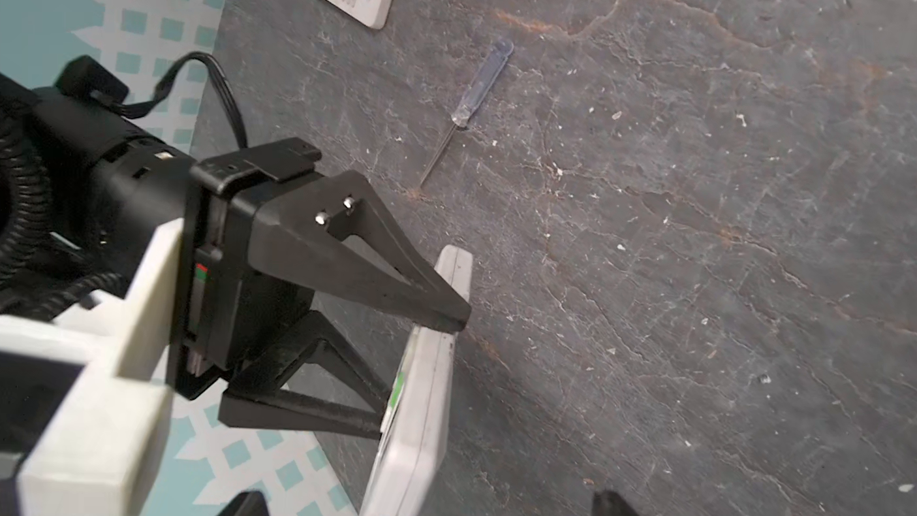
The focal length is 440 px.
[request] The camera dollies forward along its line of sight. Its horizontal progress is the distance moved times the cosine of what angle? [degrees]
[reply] 54
